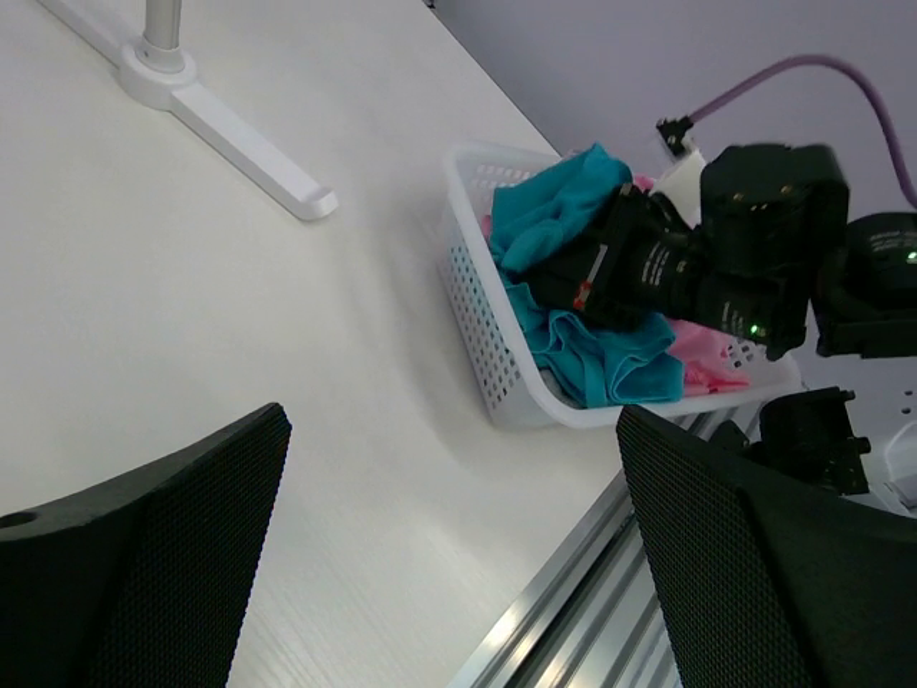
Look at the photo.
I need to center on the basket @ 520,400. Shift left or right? right
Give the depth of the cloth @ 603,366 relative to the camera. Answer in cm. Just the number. 42.0
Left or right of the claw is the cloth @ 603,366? right
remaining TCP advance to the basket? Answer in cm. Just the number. 14.7
